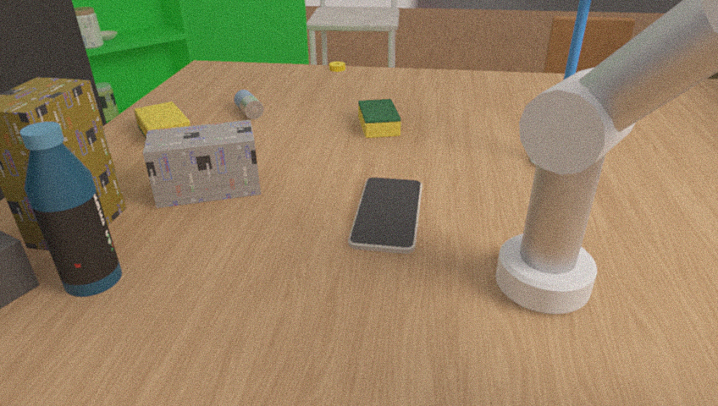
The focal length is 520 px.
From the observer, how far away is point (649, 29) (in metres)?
0.358

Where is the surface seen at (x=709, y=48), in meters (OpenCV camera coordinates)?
(0.220, -0.097, 0.327)

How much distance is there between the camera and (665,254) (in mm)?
561

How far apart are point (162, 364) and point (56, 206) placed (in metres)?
0.167

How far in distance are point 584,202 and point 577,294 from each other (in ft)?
0.293

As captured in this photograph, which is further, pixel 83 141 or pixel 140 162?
pixel 140 162

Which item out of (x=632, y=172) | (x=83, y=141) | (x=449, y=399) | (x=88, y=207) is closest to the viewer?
(x=449, y=399)

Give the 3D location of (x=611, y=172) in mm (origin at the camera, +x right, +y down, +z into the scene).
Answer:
(346, -41, 715)

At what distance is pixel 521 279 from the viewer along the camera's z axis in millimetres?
479

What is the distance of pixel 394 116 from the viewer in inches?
31.95

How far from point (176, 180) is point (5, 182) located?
172mm

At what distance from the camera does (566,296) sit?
47.0cm

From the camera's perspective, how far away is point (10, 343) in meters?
0.459

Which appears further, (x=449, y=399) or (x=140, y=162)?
(x=140, y=162)

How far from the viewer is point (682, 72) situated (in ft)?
1.128

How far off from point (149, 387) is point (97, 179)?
0.274 metres

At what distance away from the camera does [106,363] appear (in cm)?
44.0

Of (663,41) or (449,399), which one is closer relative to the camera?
(663,41)

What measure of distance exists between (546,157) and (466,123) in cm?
45.5

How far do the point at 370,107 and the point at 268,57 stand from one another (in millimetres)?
1129

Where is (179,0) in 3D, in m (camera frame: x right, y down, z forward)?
(-0.625, -0.705, 1.818)

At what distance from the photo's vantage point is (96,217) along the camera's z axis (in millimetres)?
487

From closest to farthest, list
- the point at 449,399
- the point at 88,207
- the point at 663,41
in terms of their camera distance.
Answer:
the point at 663,41 < the point at 449,399 < the point at 88,207
